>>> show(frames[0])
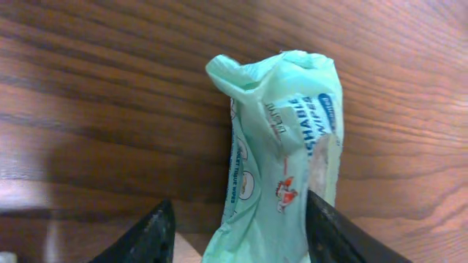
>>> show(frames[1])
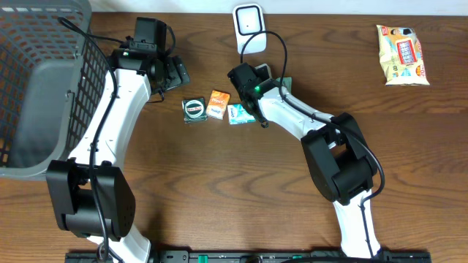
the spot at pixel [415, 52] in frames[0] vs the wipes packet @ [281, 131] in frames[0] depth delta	10.6 cm.
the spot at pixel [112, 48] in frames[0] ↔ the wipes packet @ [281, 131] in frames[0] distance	7.1 cm.
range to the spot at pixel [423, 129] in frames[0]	20.0 cm.
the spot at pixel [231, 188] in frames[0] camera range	10.2 cm.
